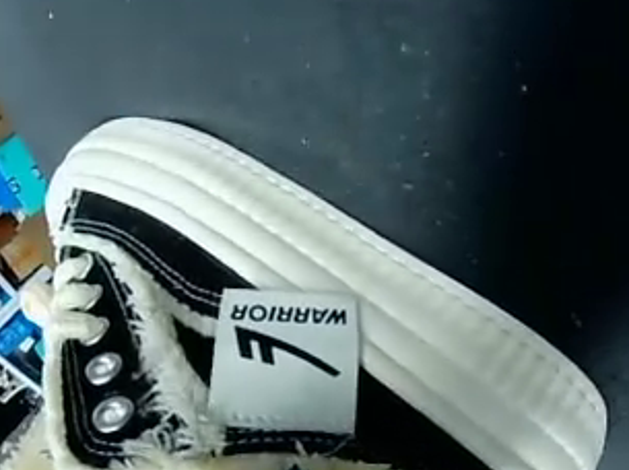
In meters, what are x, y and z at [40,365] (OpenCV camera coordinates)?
(-2.096, 0.944, 2.725)

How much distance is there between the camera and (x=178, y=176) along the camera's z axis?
133 mm

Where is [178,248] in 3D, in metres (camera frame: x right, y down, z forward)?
(-0.040, 0.003, 0.123)

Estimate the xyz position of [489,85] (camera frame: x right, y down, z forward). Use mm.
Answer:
(33, -29, 74)

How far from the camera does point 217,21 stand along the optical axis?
0.107 m

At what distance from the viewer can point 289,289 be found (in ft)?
0.356

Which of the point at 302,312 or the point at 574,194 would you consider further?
the point at 302,312

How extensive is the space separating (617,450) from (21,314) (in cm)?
306.7

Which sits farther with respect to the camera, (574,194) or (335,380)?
(335,380)

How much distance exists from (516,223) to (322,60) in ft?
0.186

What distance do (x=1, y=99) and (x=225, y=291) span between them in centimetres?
40.8

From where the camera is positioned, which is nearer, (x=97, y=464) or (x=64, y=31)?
(x=97, y=464)

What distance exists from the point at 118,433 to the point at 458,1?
4.58 inches

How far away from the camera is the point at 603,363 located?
3.63 inches

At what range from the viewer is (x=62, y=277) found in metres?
0.135

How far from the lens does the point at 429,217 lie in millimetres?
107

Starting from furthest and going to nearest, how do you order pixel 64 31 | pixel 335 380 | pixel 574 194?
pixel 64 31
pixel 335 380
pixel 574 194

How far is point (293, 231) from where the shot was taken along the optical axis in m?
0.117

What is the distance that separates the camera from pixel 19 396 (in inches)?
110.81

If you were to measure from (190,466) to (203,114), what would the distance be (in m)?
0.111

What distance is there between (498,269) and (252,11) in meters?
0.087

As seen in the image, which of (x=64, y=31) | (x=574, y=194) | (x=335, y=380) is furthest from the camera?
(x=64, y=31)

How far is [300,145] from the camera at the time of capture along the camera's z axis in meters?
0.121
